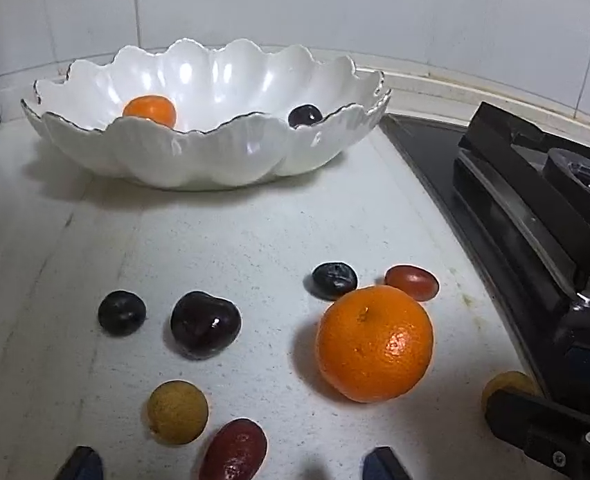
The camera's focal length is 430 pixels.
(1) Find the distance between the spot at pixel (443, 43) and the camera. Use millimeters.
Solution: ~470 mm.
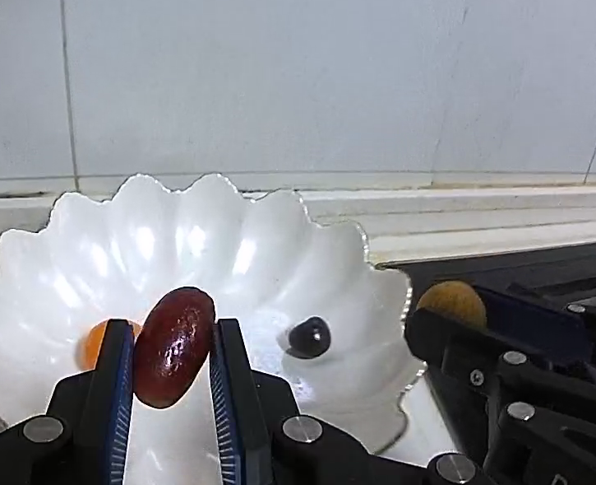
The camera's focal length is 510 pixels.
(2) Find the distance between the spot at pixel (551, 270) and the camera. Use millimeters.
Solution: ~487 mm.
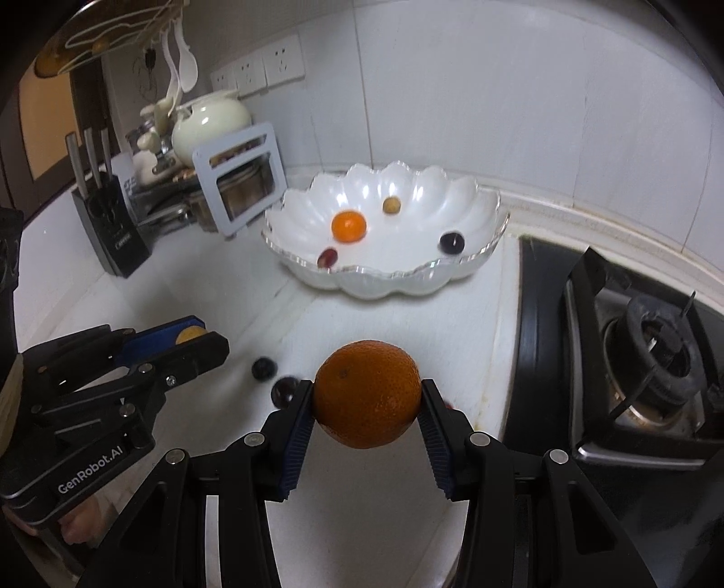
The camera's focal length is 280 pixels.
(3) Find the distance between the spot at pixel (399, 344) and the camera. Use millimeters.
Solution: ~242 mm.
